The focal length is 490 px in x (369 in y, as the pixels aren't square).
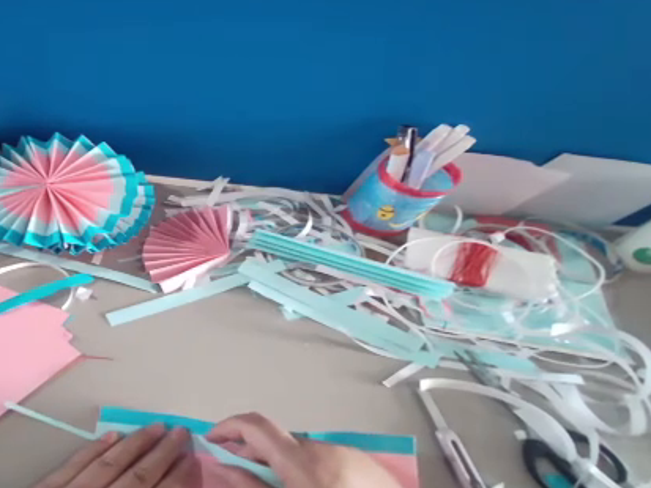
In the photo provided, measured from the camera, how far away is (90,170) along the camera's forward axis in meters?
0.374

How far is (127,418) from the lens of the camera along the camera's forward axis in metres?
0.329

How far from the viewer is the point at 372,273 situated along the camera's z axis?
46.7 cm

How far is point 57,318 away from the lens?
34.9 centimetres

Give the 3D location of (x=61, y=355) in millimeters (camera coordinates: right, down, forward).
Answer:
(-191, 114, 331)

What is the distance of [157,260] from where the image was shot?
0.409 metres

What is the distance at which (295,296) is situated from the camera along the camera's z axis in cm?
44.7

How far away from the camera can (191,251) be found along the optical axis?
1.392ft

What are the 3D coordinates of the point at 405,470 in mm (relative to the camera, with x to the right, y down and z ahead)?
(45, 189, 347)

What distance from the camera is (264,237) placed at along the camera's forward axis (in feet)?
1.511

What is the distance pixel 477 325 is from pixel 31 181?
0.407 metres

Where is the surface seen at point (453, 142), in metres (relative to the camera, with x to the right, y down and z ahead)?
(0.090, -0.106, 0.455)

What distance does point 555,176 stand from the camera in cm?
51.1
